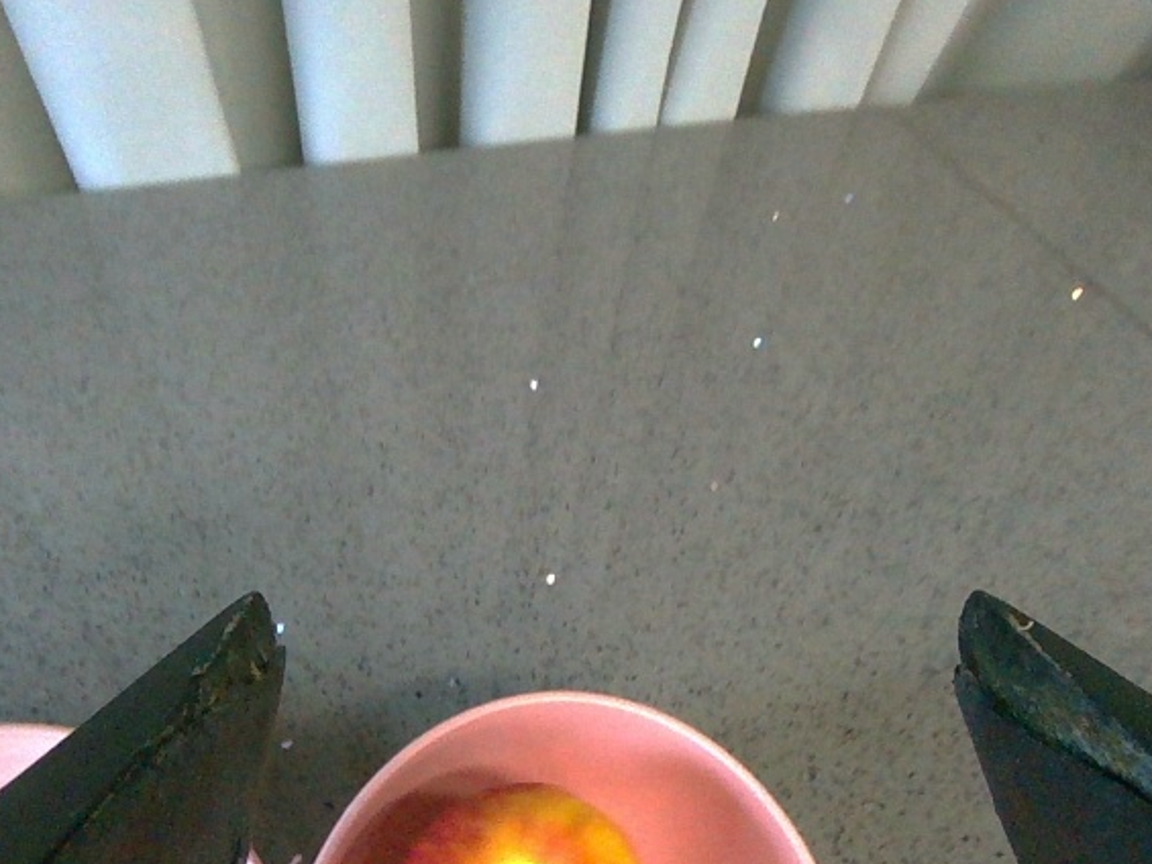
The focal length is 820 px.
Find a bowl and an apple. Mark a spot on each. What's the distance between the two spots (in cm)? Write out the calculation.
Bowl: at (718, 848), depth ~ 21.8 cm
Apple: at (514, 848), depth ~ 19.2 cm
Offset in the image plane ~ 5.6 cm
Depth offset = 21.8 - 19.2 = 2.6 cm
Straight-line distance = sqrt(offset in the image plane**2 + depth offset**2) = sqrt(5.6**2 + 2.6**2) = 6.2 cm
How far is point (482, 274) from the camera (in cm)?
43.4
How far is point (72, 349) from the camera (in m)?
0.37
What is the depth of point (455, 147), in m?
0.53
